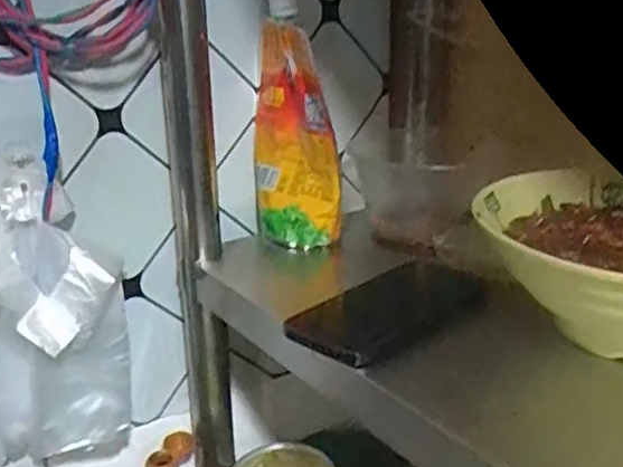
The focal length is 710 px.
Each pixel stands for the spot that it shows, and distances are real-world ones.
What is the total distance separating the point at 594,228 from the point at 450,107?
9.87 inches

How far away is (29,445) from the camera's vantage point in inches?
23.39

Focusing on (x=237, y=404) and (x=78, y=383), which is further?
(x=237, y=404)

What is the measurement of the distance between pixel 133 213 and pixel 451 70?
1.066 ft

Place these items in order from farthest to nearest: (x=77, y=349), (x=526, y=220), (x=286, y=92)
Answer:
(x=286, y=92), (x=77, y=349), (x=526, y=220)

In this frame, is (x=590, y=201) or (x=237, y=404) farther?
(x=237, y=404)

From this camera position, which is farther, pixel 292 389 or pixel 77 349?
pixel 292 389

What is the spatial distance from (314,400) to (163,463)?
0.203 meters

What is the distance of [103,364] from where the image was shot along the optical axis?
1.881 ft

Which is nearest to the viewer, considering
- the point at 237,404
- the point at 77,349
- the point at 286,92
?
the point at 77,349

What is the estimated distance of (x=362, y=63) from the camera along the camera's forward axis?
0.731m

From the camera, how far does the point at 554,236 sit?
0.466 meters

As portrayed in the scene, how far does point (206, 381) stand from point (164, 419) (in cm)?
6.5

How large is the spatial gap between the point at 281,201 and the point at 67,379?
0.766 feet

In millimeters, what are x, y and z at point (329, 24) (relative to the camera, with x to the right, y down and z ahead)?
(17, -200, 678)

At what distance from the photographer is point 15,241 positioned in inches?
22.09

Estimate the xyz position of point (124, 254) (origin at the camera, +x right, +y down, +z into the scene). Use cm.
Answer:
(-16.4, 1.8, 61.9)

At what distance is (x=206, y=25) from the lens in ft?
1.832

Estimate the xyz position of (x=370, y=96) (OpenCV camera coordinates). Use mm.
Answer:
(63, -147, 760)

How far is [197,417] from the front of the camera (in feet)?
2.233

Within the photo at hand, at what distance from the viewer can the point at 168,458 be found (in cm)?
63.7

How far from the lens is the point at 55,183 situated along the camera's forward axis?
1.769ft

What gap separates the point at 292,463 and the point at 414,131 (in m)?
0.353
